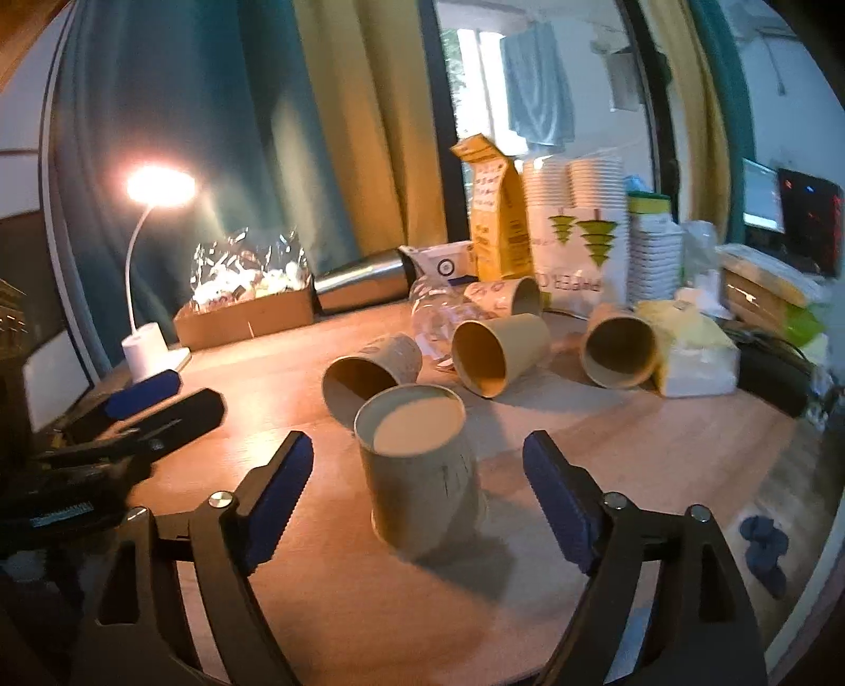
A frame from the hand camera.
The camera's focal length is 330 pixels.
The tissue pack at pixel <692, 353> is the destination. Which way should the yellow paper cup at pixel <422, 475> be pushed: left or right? right
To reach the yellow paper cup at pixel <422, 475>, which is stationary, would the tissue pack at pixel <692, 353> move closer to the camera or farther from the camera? closer
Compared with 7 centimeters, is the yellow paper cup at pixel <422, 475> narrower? yes
